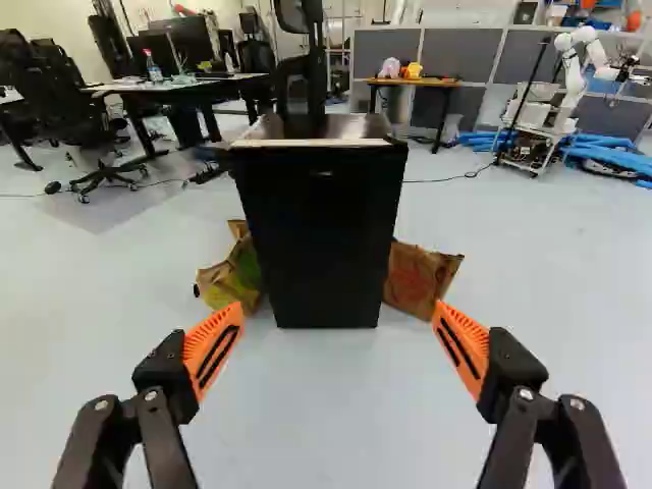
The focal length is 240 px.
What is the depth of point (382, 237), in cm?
77.3
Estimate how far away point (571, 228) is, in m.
1.689
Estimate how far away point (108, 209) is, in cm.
197.4
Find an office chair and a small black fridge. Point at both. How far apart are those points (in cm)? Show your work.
Office chair: at (303, 61), depth ≈ 96.3 cm
Small black fridge: at (321, 238), depth ≈ 77.6 cm
Offset across the image ≈ 73.0 cm
Depth offset = 96.3 - 77.6 = 18.7 cm
Distance = sqrt(offset across the image^2 + depth offset^2) = sqrt(73.0^2 + 18.7^2) = 75.4 cm
